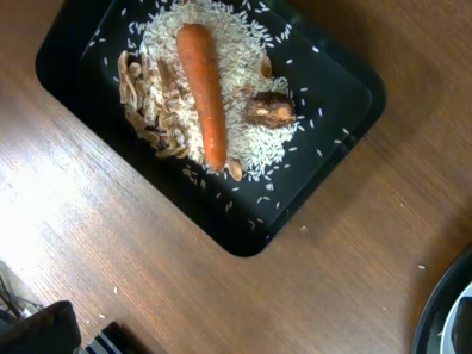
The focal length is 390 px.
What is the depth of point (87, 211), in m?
0.410
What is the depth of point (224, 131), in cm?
34.0
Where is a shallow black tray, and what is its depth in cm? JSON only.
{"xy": [89, 37], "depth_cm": 37.2}
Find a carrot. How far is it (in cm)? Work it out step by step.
Pixel: (194, 41)
Opposite edges: (192, 24), (216, 170)
Span in pixels = sqrt((216 - 192)^2 + (170 - 24)^2) = 148 px
Actual span ≈ 12.4 cm
Depth = focal length * actual span / span in pixels = 390 * 12.4 / 148 = 32.7 cm
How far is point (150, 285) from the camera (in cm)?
40.6
